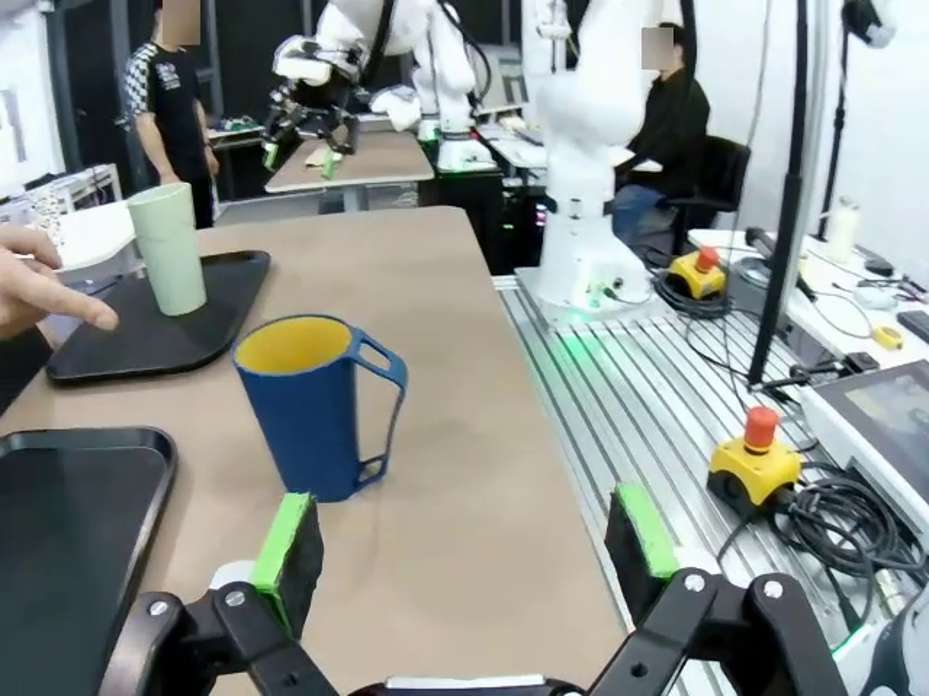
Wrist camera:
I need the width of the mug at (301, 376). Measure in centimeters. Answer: 10.2 cm
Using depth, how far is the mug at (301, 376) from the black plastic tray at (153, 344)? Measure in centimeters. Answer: 37.8 cm
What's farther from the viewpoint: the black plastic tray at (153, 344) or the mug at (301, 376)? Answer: the black plastic tray
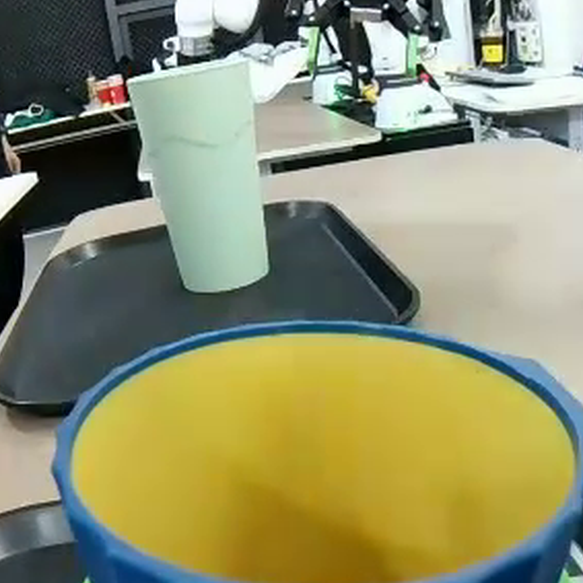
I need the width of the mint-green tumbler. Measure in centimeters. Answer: 7.5 cm
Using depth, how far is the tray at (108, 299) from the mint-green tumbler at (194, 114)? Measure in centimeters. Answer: 15.7 cm
